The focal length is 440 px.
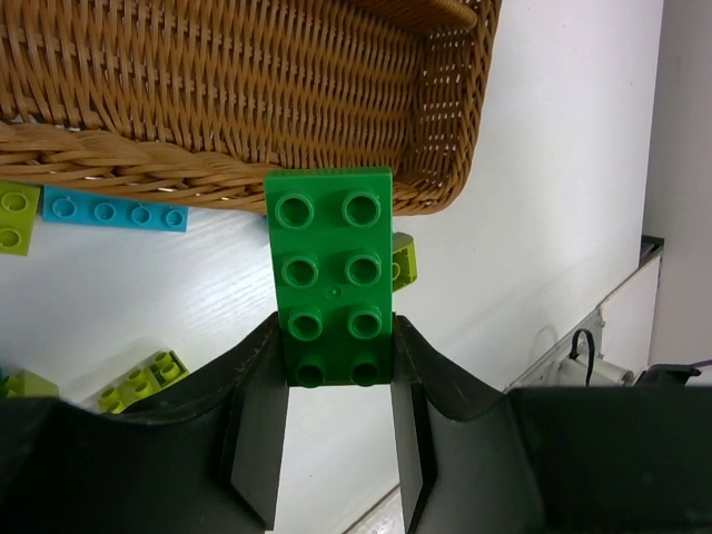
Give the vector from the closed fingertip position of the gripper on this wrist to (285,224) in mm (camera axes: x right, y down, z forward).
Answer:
(-12, -29, -42)

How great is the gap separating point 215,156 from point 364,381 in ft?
0.53

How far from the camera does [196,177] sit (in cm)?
19.0

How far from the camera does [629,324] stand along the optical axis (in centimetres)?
71.8

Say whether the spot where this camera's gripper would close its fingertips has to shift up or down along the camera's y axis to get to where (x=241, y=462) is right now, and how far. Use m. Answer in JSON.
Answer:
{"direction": "down", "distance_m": 0.018}

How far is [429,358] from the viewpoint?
0.328ft

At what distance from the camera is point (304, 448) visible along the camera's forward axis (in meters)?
0.35

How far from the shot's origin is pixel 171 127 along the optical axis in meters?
0.22

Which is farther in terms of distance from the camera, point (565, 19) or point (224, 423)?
point (565, 19)

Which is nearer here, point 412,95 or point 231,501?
point 231,501

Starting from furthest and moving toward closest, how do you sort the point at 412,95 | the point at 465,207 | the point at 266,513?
the point at 465,207, the point at 412,95, the point at 266,513

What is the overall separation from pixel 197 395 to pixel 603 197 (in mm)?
608

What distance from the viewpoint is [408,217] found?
35.7cm

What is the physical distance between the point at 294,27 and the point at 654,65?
542 mm

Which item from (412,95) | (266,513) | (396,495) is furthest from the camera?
(396,495)

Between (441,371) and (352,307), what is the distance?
0.116 ft

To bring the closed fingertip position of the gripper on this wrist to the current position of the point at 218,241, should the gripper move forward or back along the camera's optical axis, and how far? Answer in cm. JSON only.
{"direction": "forward", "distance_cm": 11.5}

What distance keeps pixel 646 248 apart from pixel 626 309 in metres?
0.11

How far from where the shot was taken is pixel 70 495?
0.128ft

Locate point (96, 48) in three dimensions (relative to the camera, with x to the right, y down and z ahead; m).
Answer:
(-0.120, -0.100, 0.197)

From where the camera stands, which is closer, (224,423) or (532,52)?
(224,423)

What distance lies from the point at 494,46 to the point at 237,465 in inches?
15.54

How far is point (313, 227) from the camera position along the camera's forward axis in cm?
11.1

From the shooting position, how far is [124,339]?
24.4cm

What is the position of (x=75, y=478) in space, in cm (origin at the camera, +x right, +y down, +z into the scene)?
(-2.6, 1.9, 3.9)

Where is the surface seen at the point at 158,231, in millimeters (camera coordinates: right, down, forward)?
(-112, -20, 241)

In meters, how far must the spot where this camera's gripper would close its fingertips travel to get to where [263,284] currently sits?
0.15
